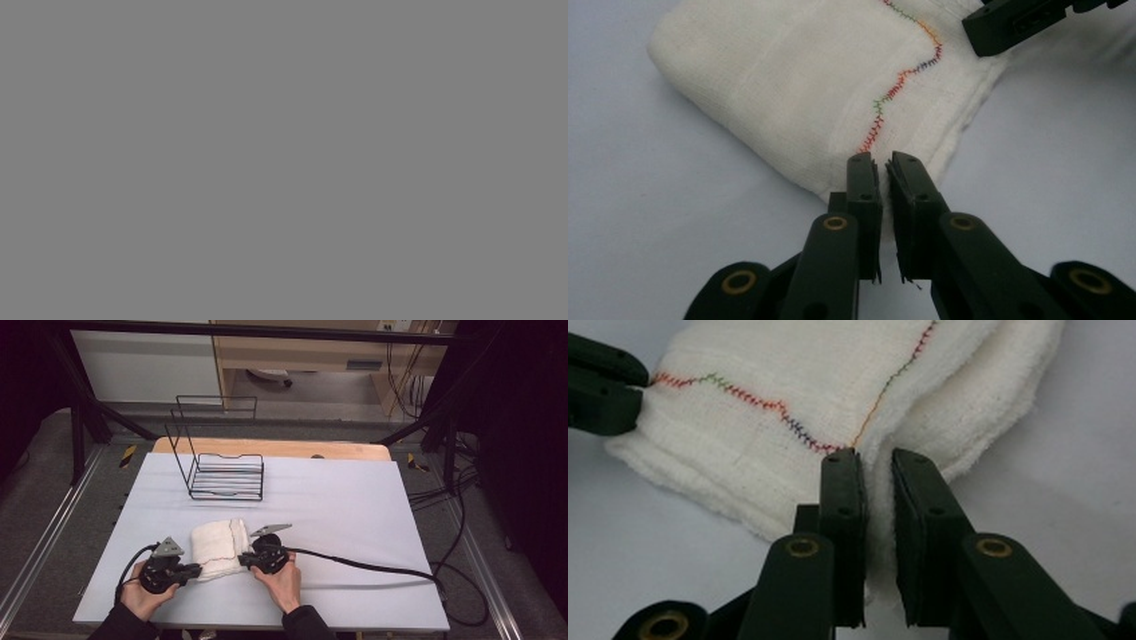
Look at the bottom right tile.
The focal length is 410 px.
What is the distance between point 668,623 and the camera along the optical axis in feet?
0.18

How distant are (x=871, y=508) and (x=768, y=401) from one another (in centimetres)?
5.3

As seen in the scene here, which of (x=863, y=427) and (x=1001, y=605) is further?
(x=863, y=427)

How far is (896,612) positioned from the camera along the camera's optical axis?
0.328 feet

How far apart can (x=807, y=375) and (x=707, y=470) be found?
4.4 centimetres

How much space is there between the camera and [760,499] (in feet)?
0.38

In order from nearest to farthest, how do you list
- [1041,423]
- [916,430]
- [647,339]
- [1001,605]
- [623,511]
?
[1001,605], [916,430], [1041,423], [623,511], [647,339]

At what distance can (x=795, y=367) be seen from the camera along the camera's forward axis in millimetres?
128

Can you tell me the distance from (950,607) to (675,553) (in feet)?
0.34

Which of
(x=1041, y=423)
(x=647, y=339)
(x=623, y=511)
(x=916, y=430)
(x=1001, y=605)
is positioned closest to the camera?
(x=1001, y=605)

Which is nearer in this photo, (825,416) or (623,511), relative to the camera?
(825,416)

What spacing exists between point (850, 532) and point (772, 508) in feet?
0.14

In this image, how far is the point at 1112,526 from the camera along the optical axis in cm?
10.4

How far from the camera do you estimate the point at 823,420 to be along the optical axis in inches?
4.43

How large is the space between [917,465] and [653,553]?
106 mm

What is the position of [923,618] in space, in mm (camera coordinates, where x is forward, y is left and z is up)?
(77, -13, -26)

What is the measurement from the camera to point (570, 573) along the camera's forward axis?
154mm

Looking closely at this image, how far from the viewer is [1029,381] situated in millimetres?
100

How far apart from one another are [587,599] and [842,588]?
120mm

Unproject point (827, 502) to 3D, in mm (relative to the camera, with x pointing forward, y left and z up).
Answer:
(79, 5, -4)

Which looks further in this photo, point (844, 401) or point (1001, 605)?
point (844, 401)

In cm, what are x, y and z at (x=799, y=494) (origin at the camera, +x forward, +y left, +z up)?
(10.8, 1.4, -0.4)

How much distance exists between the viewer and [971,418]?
0.316 feet
